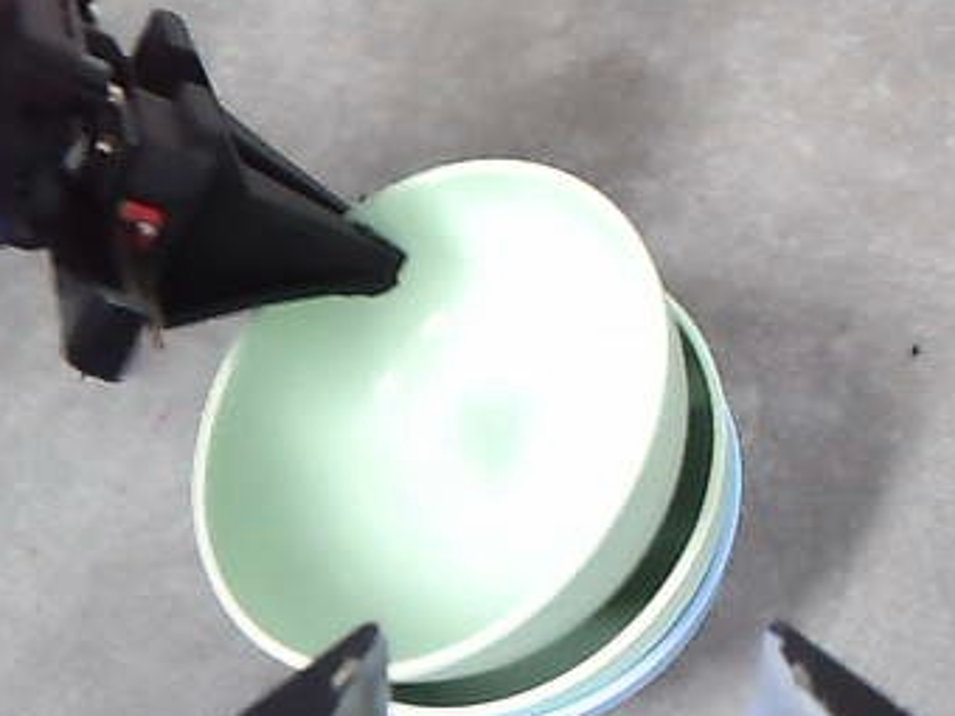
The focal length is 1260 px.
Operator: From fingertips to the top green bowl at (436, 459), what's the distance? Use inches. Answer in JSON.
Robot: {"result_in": 9.1}
